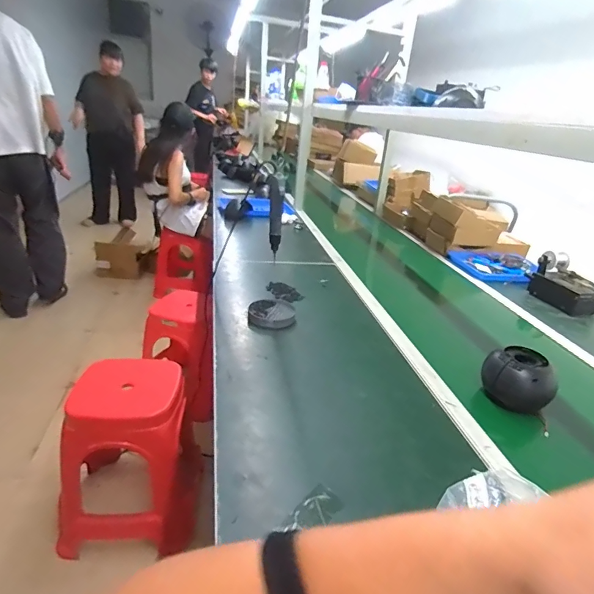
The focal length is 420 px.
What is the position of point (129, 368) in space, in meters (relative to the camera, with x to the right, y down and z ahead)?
(-0.496, 0.214, 1.293)

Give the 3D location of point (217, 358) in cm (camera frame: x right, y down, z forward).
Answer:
(-15.3, 12.0, 83.0)

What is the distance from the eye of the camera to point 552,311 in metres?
1.208

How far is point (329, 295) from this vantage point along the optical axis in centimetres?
115.9

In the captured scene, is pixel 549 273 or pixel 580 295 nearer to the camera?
pixel 580 295

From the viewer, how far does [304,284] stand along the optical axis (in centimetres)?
122.8

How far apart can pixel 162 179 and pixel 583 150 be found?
238.9 centimetres

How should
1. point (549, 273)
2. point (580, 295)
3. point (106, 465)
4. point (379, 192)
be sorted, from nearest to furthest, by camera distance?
point (580, 295) → point (549, 273) → point (106, 465) → point (379, 192)

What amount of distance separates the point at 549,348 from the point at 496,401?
655 millimetres

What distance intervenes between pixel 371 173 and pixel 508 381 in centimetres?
228.5

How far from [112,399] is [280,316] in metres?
0.547

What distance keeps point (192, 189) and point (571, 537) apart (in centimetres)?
277.8

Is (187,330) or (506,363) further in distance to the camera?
(187,330)

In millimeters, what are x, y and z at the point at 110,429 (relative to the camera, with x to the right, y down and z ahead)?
(-476, 343, 1120)

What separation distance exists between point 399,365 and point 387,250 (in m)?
1.501

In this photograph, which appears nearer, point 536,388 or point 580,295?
point 536,388

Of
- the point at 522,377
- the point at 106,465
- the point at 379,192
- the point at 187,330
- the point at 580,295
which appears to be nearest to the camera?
the point at 522,377

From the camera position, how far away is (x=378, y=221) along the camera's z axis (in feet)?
7.355

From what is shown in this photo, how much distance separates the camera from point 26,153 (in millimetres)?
2453

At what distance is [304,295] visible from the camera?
1.165m

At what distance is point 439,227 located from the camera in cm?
169.1

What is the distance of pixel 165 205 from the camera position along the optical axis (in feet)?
8.752

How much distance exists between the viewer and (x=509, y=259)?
1532 mm
